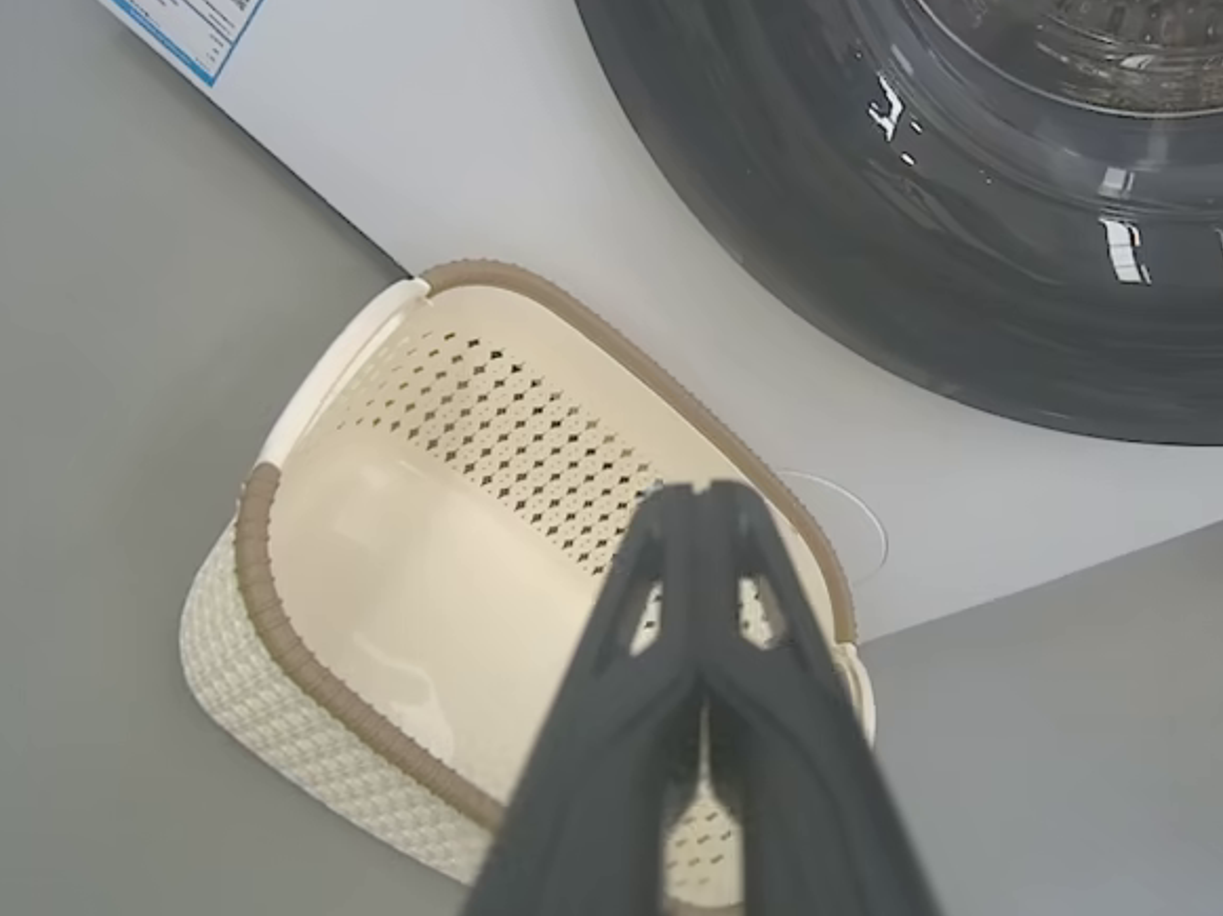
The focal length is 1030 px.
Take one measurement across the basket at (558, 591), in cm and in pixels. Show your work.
Actual span ~ 23.2 cm
Edge pixels: (368, 830), (704, 409)
Span in the image = sqrt((704 - 368)**2 + (830 - 409)**2) = 539 px
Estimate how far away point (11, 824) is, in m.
0.357
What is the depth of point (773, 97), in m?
0.402
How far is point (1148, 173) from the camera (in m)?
0.431
